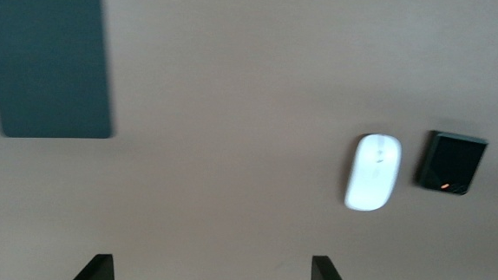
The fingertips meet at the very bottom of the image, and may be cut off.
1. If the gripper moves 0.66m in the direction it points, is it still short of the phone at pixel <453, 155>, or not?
no
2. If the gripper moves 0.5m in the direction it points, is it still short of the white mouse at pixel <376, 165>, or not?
no
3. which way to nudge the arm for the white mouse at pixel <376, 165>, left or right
It's right for the white mouse at pixel <376, 165>.
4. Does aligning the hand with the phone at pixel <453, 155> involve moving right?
yes
